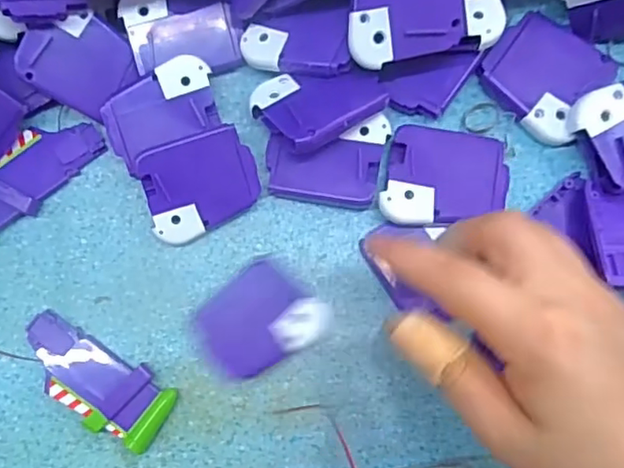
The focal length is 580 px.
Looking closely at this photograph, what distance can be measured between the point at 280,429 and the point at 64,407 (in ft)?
0.390

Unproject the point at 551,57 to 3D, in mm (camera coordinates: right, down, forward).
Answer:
(121, -90, 334)

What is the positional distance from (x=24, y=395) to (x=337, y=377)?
0.570 ft

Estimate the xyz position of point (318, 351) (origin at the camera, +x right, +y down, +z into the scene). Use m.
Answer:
(0.002, 0.065, 0.317)

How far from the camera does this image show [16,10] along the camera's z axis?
0.281 meters

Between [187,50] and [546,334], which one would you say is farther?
[187,50]

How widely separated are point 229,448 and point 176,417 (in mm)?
34

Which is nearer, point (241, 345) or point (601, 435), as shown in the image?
point (601, 435)

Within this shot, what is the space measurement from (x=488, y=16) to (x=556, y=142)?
0.075m

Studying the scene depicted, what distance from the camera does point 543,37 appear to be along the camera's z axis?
334 mm

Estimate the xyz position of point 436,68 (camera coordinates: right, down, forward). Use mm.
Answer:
(62, -85, 328)

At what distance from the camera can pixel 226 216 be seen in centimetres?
31.5

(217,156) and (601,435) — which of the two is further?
(217,156)

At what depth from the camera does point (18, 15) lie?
28.2cm

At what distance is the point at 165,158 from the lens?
11.84 inches

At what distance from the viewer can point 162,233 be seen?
0.307 metres

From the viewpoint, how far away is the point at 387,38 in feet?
0.992

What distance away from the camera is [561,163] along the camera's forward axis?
340 millimetres

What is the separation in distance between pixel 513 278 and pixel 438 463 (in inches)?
4.86

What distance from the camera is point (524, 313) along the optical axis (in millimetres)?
224

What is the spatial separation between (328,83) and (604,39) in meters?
0.153
